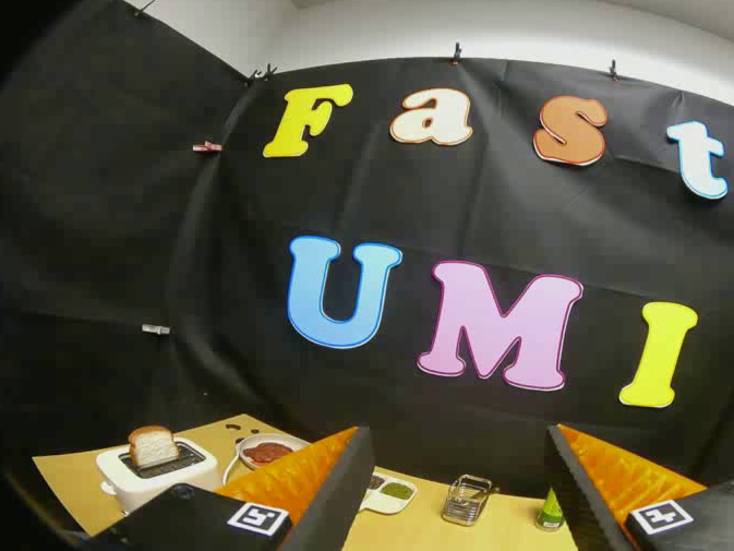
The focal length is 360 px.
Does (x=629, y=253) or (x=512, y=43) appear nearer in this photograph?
(x=629, y=253)

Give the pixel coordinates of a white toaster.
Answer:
(157, 478)

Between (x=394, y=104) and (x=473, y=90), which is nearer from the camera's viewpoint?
(x=473, y=90)

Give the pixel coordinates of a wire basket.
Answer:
(468, 498)

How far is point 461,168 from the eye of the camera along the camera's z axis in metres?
0.829

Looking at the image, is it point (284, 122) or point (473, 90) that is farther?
point (284, 122)

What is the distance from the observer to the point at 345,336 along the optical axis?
0.904 metres

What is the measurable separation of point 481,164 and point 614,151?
349mm

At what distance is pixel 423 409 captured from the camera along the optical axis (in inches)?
31.52

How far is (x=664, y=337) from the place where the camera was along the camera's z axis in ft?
1.938

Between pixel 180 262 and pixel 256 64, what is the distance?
102.0 cm

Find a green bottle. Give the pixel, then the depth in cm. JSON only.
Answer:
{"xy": [551, 511], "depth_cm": 46.7}

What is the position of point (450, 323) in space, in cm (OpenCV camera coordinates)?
(18.9, 12.6, 79.5)

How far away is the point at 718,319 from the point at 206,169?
66.14 inches

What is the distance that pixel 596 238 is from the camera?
0.684 meters

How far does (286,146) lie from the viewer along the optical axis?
107.3 cm

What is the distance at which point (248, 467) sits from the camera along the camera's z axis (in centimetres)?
69.9

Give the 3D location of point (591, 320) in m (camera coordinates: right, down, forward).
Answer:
(0.488, 0.114, 0.669)

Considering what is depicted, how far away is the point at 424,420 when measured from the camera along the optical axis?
79.6 cm

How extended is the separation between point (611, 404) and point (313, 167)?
1072 millimetres
